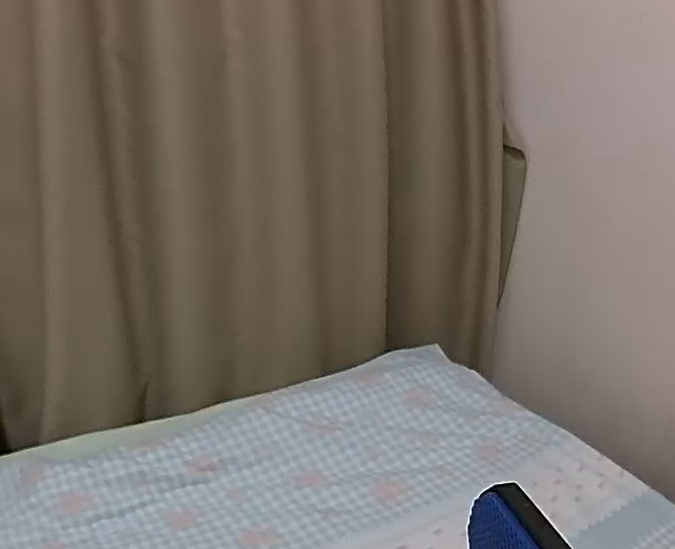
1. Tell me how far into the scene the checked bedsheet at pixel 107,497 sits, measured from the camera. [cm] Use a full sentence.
From where the picture was taken, the checked bedsheet at pixel 107,497 is about 86.0 centimeters away.
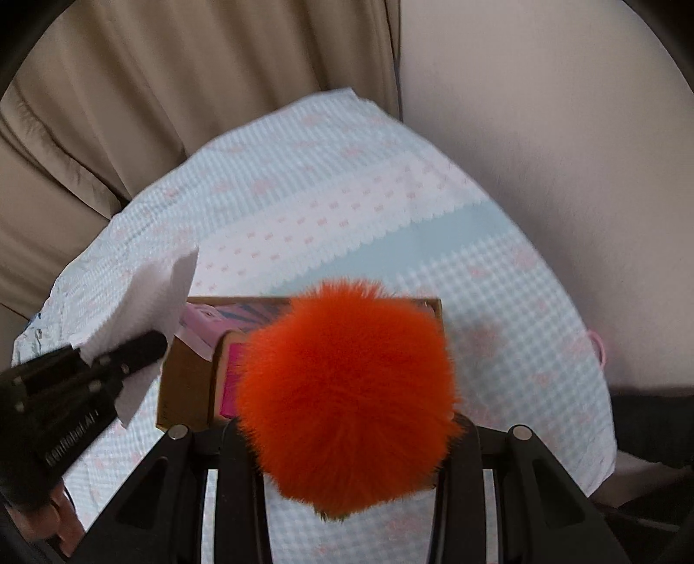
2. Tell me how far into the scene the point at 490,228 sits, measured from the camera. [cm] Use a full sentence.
From where the picture was taken, the point at 490,228 is about 36.4 centimeters away.
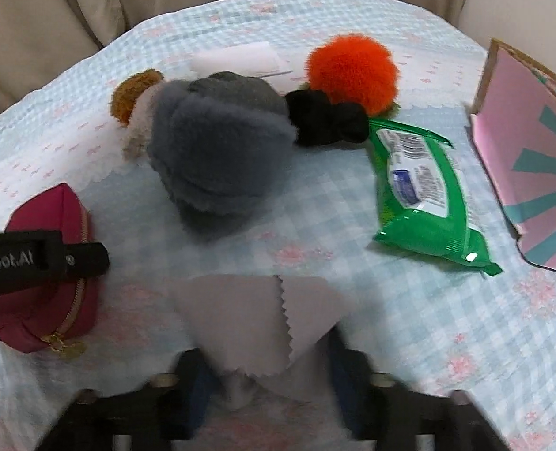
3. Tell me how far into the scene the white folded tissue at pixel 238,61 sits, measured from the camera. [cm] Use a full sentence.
From where the picture was taken, the white folded tissue at pixel 238,61 is about 27.1 centimeters away.
